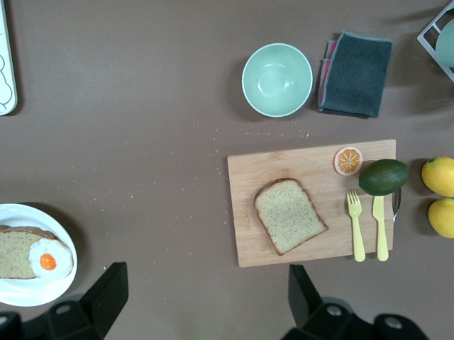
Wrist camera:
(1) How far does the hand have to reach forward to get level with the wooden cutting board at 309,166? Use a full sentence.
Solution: Depth-wise, along the approach, the wooden cutting board at 309,166 lies in front of the fingers by 0.374 m.
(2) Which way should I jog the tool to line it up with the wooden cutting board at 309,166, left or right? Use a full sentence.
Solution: The lateral correction needed for the wooden cutting board at 309,166 is to the right.
